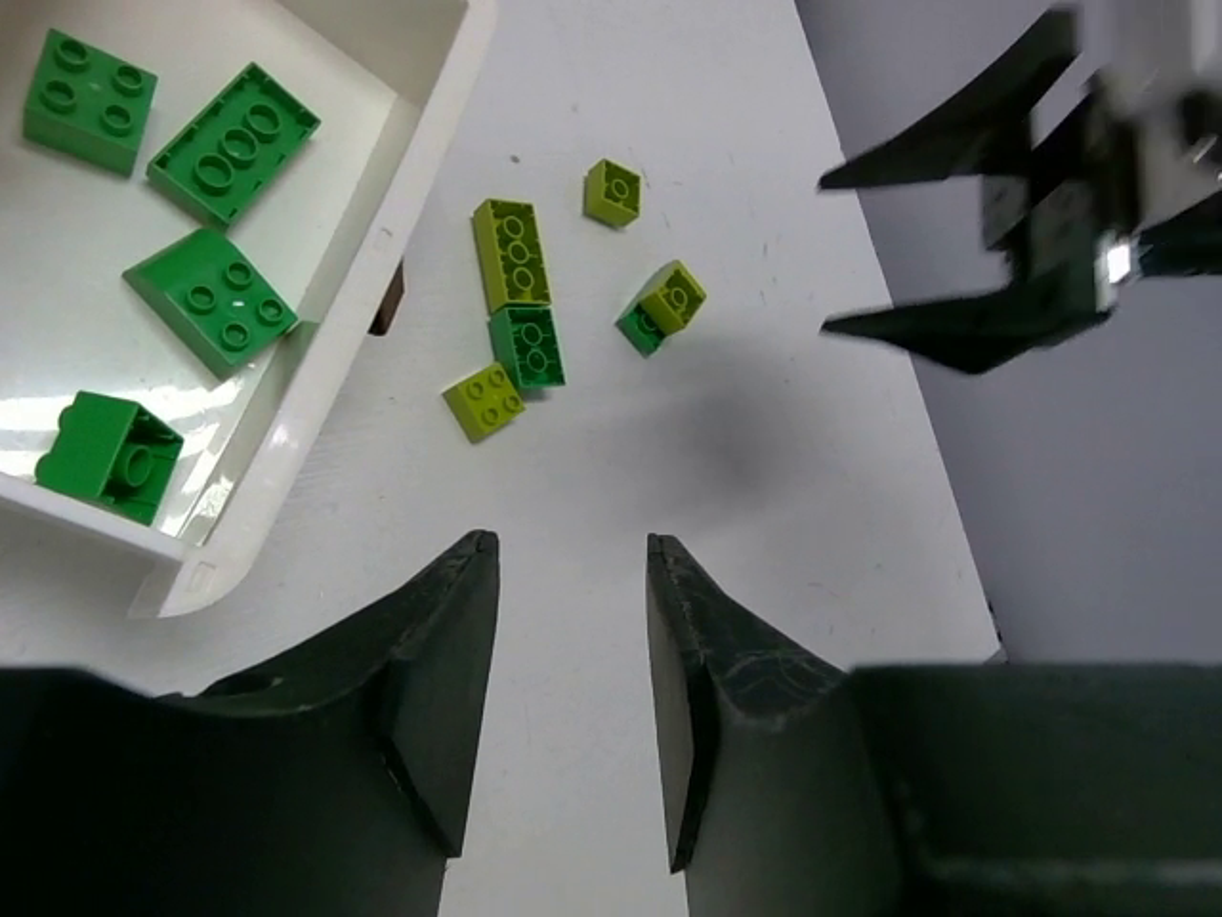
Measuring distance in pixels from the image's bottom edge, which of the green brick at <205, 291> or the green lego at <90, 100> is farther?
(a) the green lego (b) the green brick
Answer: a
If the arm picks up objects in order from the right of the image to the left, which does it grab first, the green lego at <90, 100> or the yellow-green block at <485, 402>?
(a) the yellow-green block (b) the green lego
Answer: a
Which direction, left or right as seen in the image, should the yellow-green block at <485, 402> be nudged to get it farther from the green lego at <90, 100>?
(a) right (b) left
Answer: a
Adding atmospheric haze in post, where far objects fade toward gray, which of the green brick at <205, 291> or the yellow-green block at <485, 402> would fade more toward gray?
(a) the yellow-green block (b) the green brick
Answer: a
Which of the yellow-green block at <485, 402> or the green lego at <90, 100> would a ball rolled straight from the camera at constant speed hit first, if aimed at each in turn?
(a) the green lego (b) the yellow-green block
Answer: a
